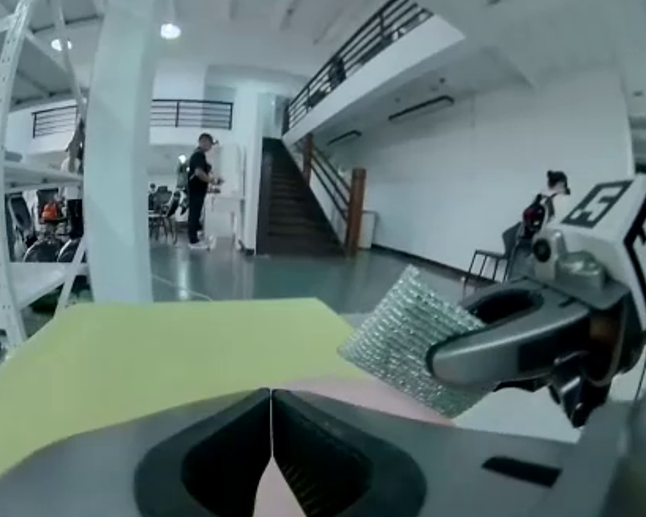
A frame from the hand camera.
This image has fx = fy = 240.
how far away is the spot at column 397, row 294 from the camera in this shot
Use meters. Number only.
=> 0.149
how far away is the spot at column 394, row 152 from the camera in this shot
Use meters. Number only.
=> 4.220
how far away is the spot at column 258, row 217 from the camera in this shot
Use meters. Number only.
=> 3.036
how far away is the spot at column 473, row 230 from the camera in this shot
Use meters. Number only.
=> 3.234
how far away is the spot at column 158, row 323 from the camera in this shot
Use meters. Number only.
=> 0.376
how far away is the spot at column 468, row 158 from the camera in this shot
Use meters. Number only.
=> 3.209
